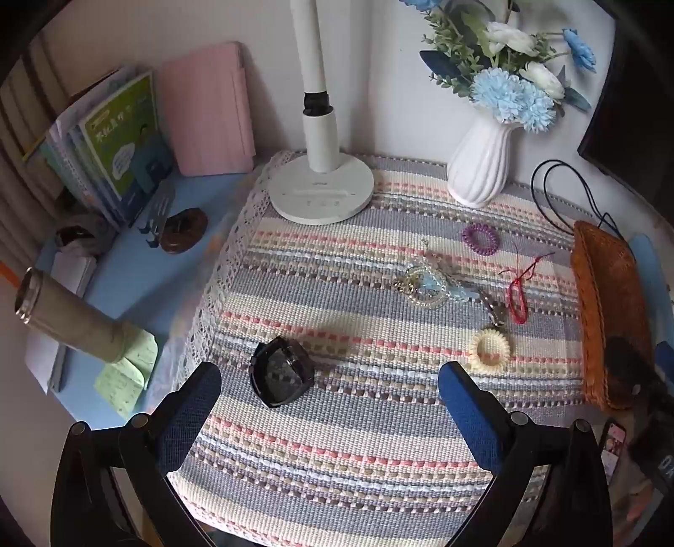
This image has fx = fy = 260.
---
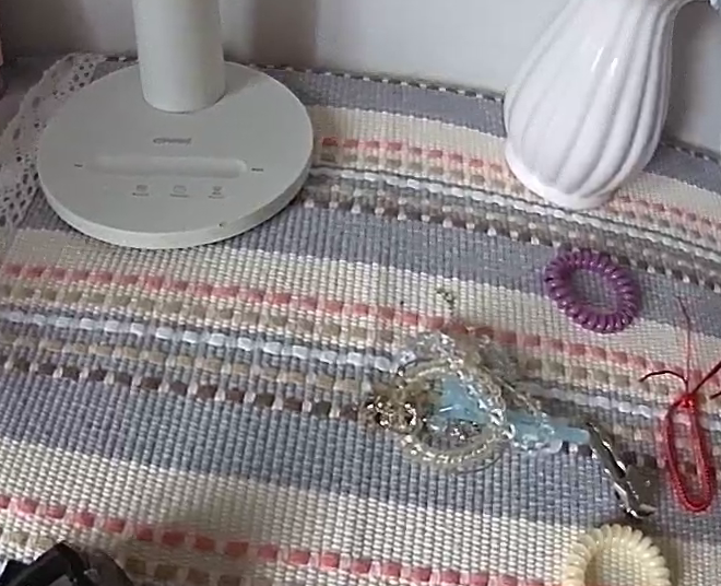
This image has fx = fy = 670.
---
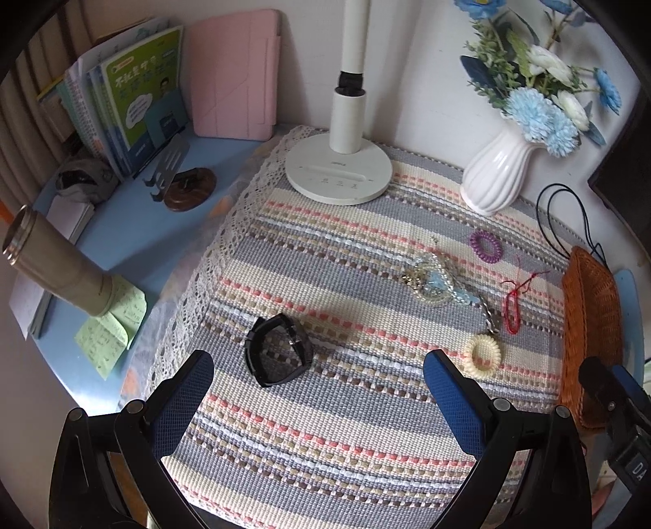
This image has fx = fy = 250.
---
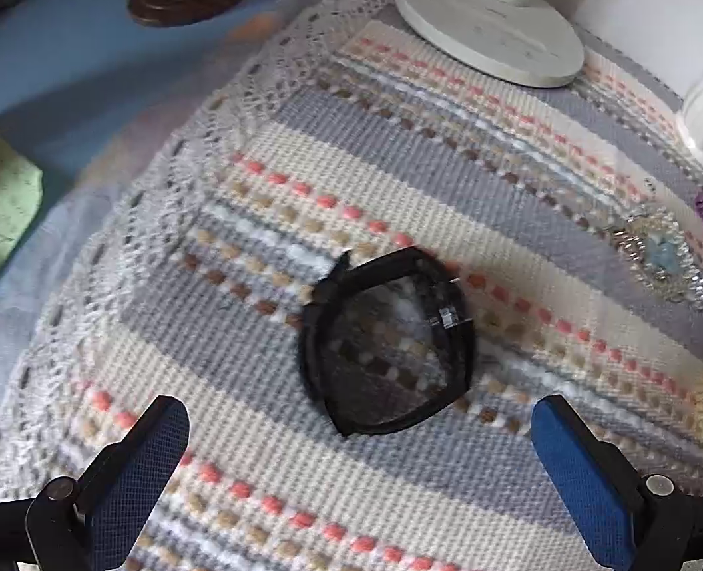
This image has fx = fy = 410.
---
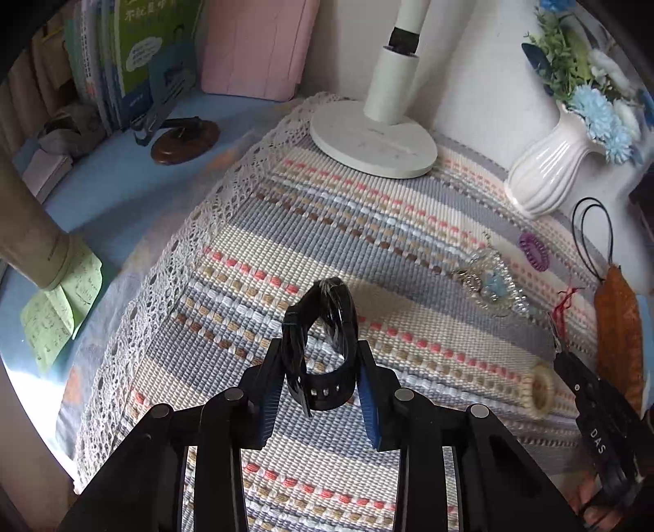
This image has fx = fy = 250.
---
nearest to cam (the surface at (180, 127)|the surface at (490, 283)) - The surface at (490, 283).
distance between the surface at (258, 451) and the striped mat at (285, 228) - 0.167 metres.
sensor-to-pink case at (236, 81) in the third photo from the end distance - 0.310 metres.
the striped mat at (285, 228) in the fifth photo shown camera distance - 0.201 metres.
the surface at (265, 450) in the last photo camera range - 0.130 metres.
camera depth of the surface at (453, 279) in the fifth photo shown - 0.200 metres.
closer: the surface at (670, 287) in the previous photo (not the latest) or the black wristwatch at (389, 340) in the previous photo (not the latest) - The black wristwatch at (389, 340) in the previous photo (not the latest).
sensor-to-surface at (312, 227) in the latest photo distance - 0.205 metres.
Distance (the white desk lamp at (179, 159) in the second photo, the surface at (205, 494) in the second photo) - 0.186 metres.
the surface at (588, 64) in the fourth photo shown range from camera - 0.272 metres.
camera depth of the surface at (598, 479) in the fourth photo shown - 0.068 metres.
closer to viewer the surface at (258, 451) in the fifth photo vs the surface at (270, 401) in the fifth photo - The surface at (270, 401) in the fifth photo.
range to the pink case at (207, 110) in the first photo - 0.332 metres.
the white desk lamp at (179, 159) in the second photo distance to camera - 0.358 metres.
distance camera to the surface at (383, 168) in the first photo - 0.390 metres.
